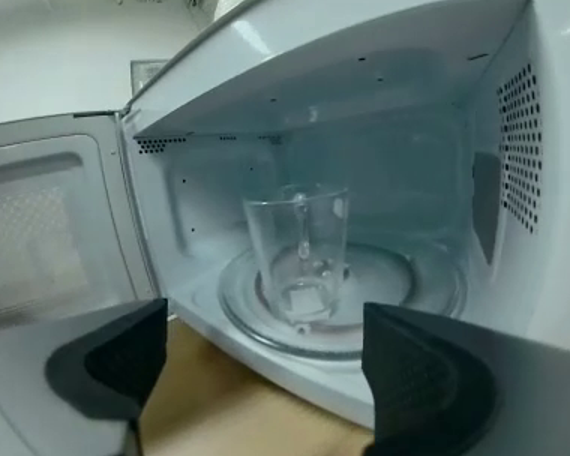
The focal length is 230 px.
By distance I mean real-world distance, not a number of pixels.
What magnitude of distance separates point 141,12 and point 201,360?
3.227 m

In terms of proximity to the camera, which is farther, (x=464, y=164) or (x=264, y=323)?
(x=464, y=164)

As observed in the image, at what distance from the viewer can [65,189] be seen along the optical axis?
0.159 metres

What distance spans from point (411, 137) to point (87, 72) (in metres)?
2.853

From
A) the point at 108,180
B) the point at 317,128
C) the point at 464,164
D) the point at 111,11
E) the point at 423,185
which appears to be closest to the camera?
the point at 108,180

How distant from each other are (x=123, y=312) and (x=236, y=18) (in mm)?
135

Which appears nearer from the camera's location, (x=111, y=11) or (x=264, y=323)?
(x=264, y=323)

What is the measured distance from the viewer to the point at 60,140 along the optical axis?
0.456 feet

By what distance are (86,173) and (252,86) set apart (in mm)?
185

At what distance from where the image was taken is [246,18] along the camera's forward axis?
0.078 metres

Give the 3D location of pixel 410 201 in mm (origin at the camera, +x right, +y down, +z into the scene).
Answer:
(182, -34, 311)

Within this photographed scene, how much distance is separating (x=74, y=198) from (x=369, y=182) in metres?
0.380

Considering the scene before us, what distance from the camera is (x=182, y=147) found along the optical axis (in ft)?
0.781

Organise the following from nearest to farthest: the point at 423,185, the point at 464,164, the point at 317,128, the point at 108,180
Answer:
1. the point at 108,180
2. the point at 464,164
3. the point at 423,185
4. the point at 317,128

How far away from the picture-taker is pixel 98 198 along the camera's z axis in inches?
7.04

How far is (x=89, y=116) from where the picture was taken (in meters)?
0.153

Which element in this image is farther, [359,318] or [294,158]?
[294,158]

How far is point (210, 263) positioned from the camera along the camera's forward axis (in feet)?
0.947

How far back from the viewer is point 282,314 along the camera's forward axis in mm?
198

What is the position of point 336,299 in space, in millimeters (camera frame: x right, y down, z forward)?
(49, 68, 214)

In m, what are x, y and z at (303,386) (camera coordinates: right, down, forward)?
(0.015, 0.113, 0.149)

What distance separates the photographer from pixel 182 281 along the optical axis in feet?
0.831

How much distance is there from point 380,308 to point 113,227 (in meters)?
0.238
